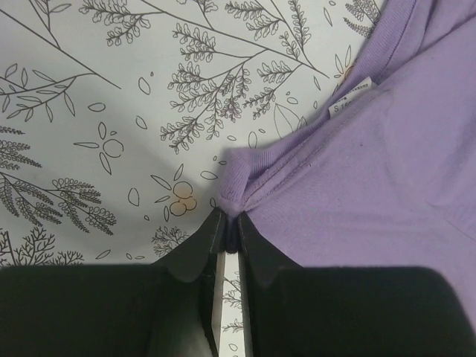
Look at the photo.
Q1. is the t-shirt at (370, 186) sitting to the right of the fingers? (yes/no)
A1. Yes.

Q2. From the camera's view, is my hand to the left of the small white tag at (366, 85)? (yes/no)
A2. Yes.

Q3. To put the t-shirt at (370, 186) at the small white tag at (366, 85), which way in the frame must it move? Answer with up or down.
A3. up

